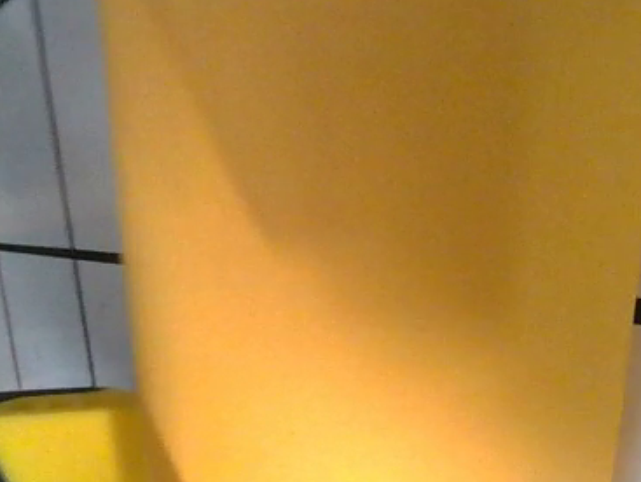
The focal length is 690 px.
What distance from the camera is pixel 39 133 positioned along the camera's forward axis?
26.4cm

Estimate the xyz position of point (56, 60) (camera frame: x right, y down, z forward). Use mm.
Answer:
(-93, -63, 241)

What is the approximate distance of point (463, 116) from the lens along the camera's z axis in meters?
0.105

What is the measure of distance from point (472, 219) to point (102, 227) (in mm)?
161

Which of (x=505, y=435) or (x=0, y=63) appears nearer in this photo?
(x=505, y=435)

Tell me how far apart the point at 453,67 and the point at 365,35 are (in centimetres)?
1.5

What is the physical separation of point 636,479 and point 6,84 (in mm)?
272

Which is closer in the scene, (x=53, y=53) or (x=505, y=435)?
(x=505, y=435)

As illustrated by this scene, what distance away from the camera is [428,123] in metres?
0.108

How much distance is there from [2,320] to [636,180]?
1.073 feet

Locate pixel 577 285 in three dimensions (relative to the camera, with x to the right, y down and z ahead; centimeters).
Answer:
(3.7, 0.7, 10.2)

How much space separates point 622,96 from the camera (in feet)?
0.310

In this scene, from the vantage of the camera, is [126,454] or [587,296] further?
[126,454]

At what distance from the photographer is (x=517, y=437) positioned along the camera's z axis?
0.368 ft

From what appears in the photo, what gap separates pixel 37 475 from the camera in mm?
188

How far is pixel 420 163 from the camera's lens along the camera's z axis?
0.362ft

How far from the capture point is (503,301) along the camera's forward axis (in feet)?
0.352
